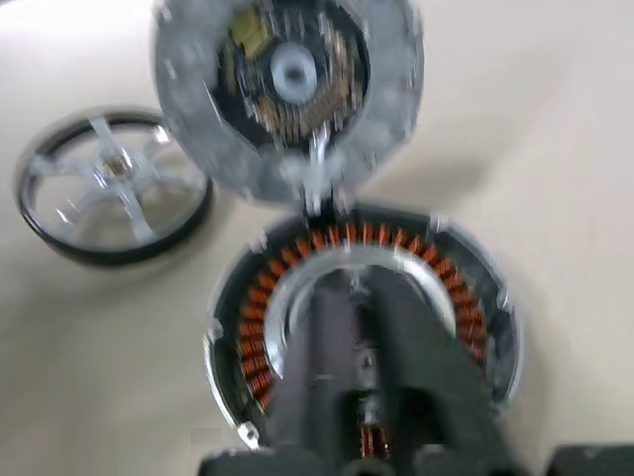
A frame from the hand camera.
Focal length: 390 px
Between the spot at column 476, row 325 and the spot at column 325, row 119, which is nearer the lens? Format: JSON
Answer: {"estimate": "spot at column 476, row 325"}
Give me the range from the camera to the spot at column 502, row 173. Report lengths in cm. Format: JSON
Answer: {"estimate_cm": 19.9}
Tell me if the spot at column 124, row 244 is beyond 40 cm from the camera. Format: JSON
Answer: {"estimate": false}
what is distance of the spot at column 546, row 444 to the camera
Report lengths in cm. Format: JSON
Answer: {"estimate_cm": 12.2}
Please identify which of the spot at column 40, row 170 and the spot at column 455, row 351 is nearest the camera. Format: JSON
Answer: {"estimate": "spot at column 455, row 351"}
